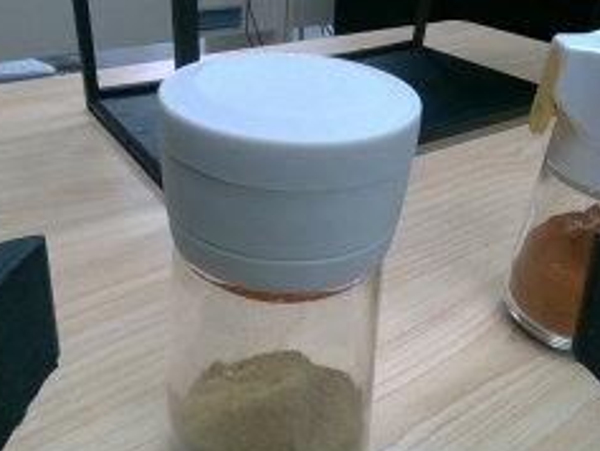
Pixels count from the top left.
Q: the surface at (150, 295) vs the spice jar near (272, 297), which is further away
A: the surface at (150, 295)
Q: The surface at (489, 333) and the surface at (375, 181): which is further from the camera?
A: the surface at (489, 333)
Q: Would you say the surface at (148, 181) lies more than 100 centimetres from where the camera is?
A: no
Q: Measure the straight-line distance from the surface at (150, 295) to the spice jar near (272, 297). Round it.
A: 17 centimetres
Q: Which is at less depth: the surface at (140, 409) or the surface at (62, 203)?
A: the surface at (140, 409)
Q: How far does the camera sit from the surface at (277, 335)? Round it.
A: 15 centimetres
